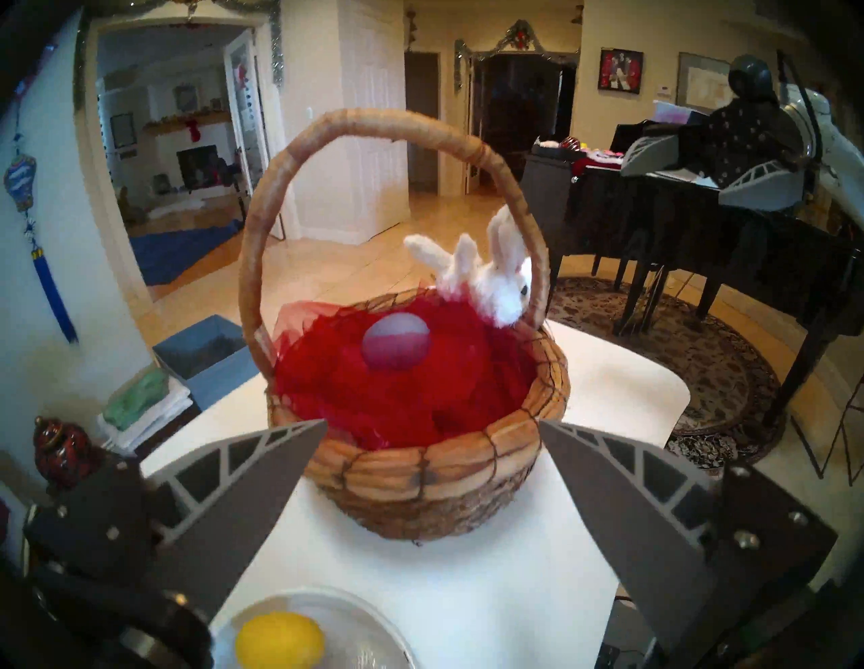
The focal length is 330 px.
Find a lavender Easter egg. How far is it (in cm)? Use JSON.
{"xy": [394, 345], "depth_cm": 22.1}
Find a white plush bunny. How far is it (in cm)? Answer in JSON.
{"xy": [499, 284], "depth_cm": 28.0}
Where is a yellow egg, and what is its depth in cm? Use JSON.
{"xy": [280, 639], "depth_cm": 14.1}
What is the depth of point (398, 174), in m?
3.46
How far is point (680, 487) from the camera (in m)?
0.06
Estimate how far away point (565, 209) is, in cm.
115.4
